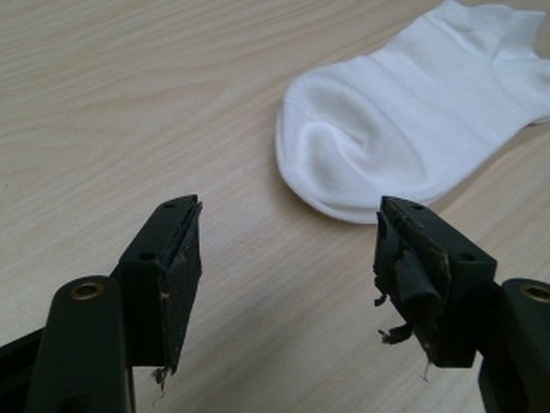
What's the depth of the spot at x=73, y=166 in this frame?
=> 0.152 m
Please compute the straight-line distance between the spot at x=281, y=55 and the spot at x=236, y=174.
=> 0.086 m
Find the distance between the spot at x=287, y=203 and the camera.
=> 0.157 m
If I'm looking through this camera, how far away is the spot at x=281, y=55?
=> 0.207 m
